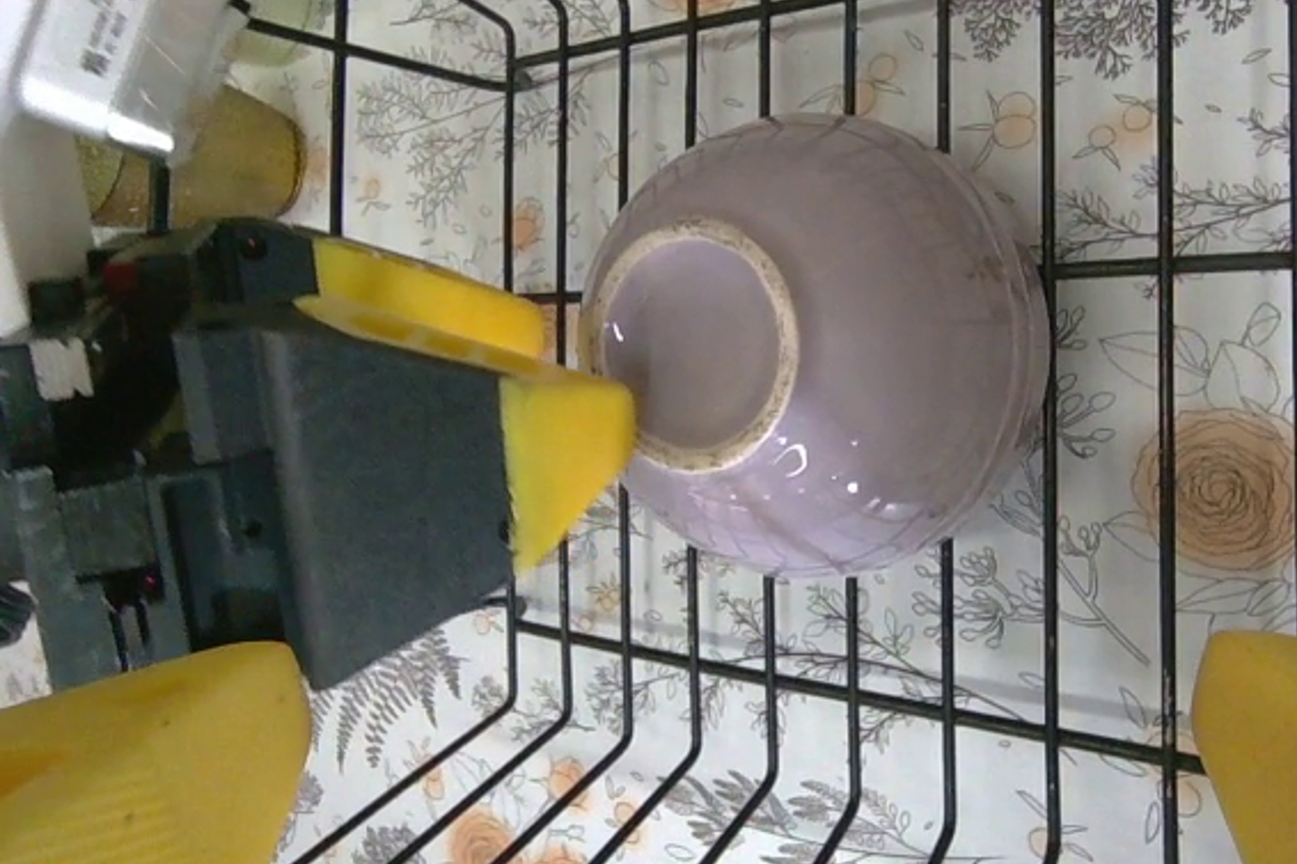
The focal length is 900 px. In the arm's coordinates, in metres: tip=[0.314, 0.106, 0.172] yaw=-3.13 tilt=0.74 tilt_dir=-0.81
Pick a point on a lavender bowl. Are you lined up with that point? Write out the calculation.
Lavender bowl: pixel (812, 303)
Where the gripper would land if lowered vertically: (1075, 512)
Offset right in the picture ≈ -0.025 m
Offset up in the picture ≈ 0.047 m
Picture right, in the arm's axes = (cos(yaw), sin(yaw)) = (cos(-3.13), sin(-3.13)) = (-1.000, -0.012)
Picture up, in the arm's axes = (-sin(yaw), cos(yaw)) = (0.012, -1.000)
Move = offset right × picture right + offset up × picture up = -0.025 × (-1.000, -0.012) + 0.047 × (0.012, -1.000) = (0.026, -0.047) m
New position = tip + move = (0.314, 0.106) + (0.026, -0.047) = (0.340, 0.059) m
Length of the move = √(0.026² + (-0.047)²) = 0.054 m
Lined up (within 0.02 m)? 0.054 ≥ 0.02, so no
